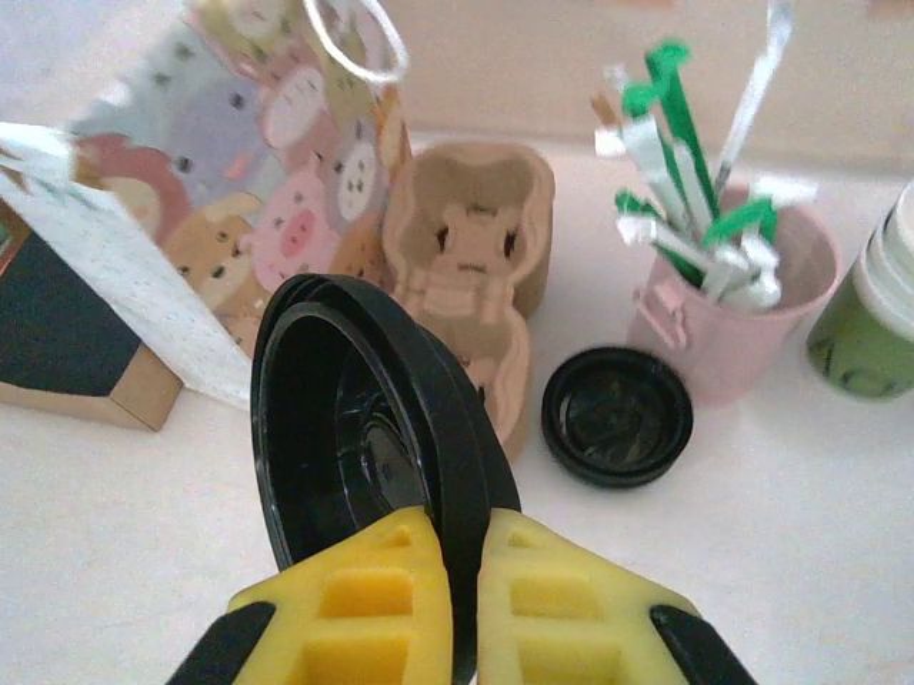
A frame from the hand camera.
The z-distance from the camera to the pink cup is 32.3 cm.
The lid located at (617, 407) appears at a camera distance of 36.1 cm.
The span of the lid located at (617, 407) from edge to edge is 8.7 cm.
